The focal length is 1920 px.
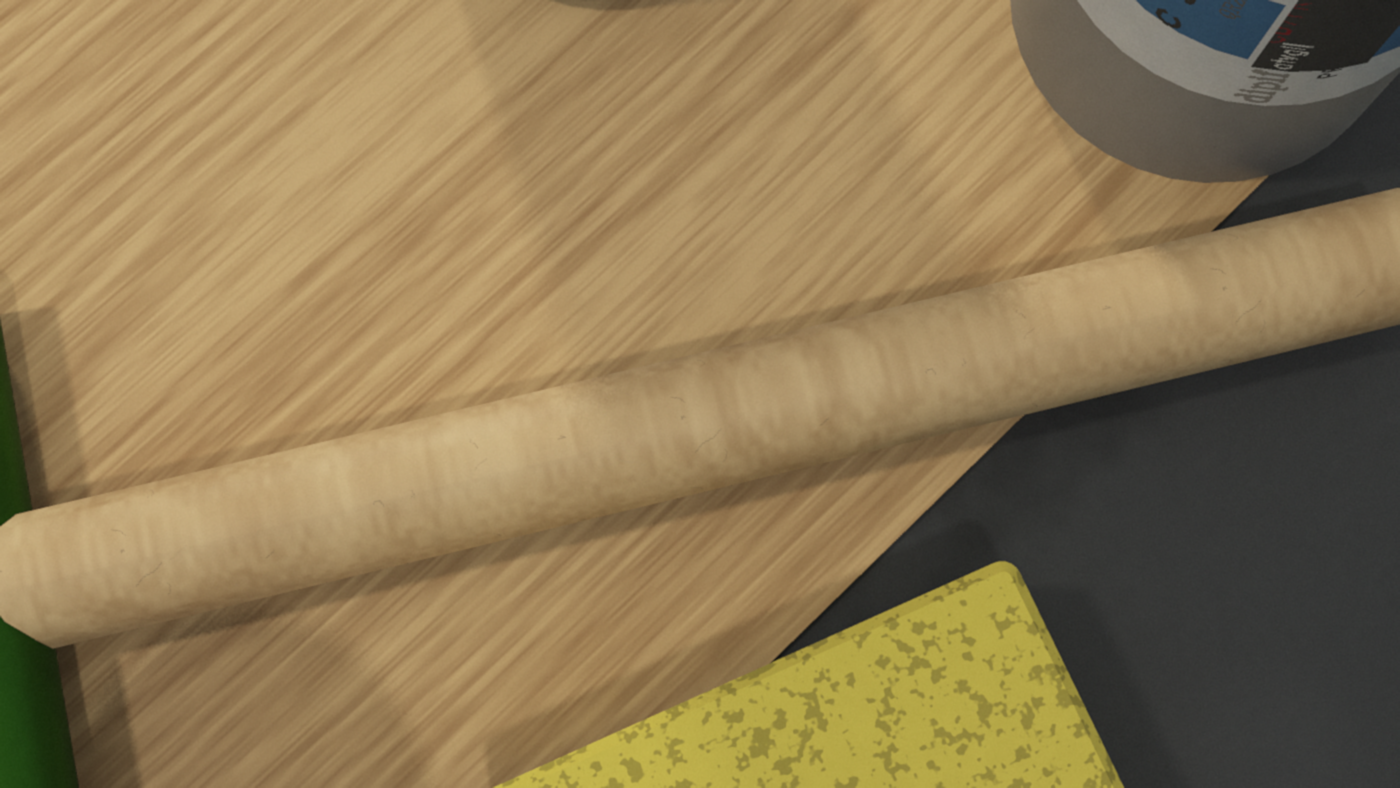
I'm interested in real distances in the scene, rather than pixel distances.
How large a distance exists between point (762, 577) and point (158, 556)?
0.352ft

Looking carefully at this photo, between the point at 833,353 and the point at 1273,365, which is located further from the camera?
the point at 1273,365

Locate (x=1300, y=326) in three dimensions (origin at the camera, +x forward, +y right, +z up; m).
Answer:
(0.344, 0.108, 0.012)

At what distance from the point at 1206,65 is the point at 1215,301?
0.04m

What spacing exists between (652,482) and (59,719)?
11.0cm

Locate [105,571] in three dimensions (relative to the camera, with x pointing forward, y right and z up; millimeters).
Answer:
(328, -102, -30)

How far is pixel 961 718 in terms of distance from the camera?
316 mm

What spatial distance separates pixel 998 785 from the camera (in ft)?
1.03

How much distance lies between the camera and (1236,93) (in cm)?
32.9

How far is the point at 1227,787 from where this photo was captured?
1.138ft

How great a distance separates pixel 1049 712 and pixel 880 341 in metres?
0.07

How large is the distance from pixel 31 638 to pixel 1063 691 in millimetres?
176

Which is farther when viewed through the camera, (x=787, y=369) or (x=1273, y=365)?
(x=1273, y=365)

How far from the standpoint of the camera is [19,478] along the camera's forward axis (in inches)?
13.46

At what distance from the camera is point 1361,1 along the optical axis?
0.29m

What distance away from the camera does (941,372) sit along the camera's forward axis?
0.34 meters

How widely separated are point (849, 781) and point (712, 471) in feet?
0.20

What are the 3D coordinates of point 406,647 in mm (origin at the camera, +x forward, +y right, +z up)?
(350, -54, -46)

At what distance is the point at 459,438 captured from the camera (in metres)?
0.33

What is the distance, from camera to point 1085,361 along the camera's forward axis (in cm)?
33.9
